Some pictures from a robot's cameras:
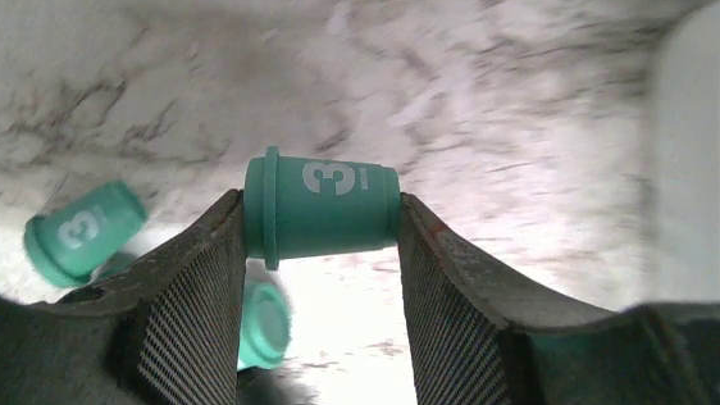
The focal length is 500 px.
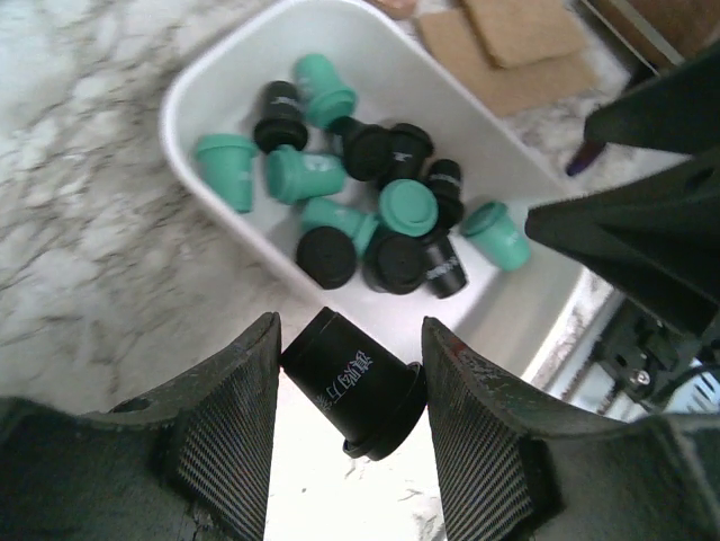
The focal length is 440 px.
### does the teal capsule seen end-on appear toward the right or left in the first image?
left

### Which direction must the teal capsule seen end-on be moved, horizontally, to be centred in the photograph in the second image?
left

